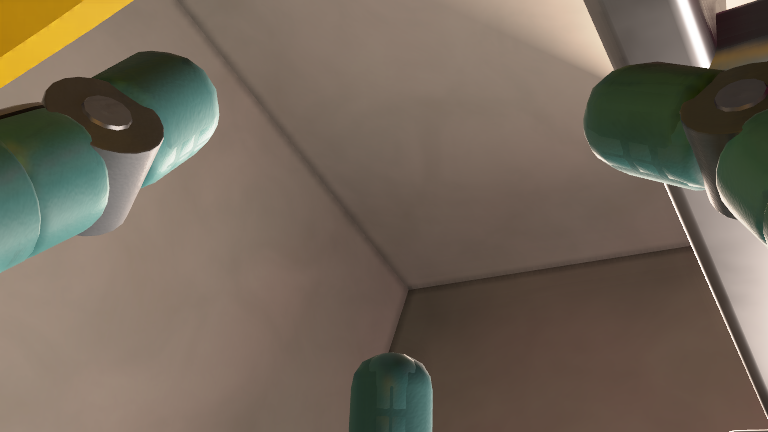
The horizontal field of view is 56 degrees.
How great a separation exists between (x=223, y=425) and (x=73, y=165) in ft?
8.044

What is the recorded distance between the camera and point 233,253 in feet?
8.426

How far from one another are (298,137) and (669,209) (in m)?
1.453

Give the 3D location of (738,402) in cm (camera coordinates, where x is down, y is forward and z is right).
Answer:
(57.8, 222.6, 109.8)

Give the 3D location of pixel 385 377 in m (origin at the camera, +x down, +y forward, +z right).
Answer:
(0.034, 0.152, 0.000)

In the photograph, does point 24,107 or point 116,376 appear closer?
point 24,107

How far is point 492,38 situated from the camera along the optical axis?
2331 millimetres

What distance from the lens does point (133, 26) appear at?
7.846ft

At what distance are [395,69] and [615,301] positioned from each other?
1.215 m

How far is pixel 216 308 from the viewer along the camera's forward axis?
2.456 meters

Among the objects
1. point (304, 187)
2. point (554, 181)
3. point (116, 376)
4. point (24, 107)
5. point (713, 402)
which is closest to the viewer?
point (24, 107)

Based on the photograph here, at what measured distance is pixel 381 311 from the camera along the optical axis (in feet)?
10.644

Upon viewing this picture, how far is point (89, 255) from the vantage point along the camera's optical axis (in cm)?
209.9

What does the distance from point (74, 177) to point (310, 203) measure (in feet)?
9.513

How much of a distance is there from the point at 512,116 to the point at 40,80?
4.980 ft

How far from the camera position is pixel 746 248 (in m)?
0.214

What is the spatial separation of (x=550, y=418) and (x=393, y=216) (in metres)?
1.060

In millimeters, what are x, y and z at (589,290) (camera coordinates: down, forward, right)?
(296, 2858, 817)

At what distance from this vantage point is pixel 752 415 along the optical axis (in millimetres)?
2176

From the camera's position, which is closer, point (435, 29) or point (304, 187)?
point (435, 29)

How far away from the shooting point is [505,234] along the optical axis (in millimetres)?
2988

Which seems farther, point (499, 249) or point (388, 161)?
point (499, 249)

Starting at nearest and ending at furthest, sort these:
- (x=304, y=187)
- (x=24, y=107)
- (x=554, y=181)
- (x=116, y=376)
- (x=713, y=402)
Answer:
(x=24, y=107) < (x=116, y=376) < (x=713, y=402) < (x=554, y=181) < (x=304, y=187)
